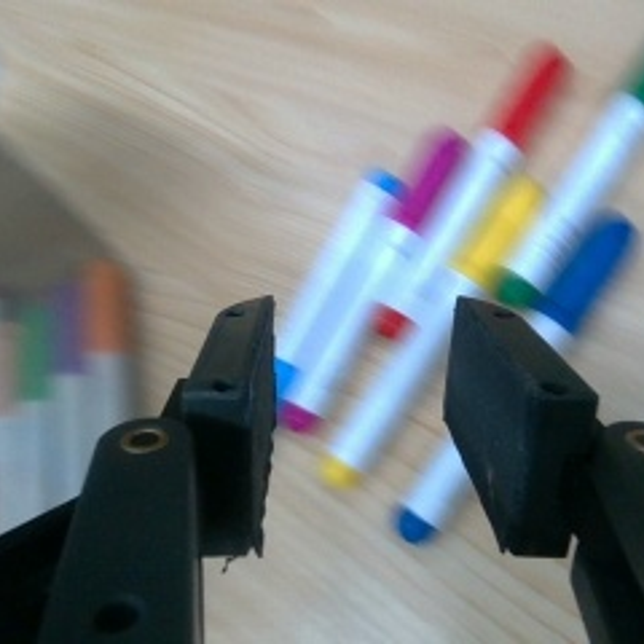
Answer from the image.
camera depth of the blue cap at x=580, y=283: 0.20 m
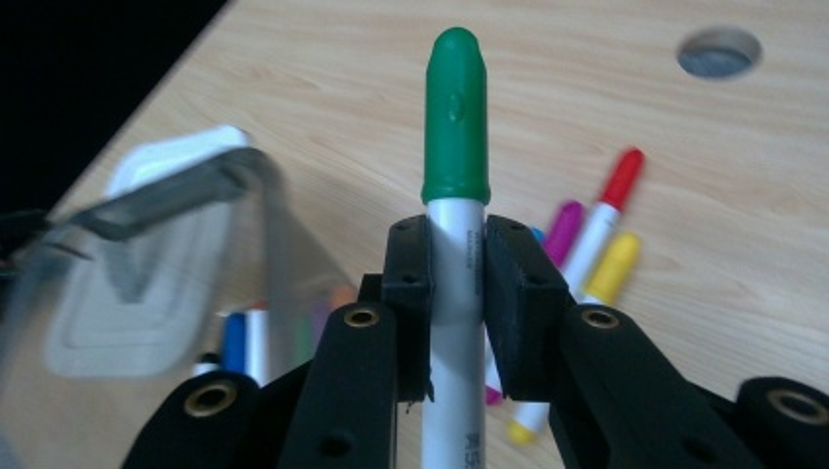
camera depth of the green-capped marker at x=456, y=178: 0.10 m
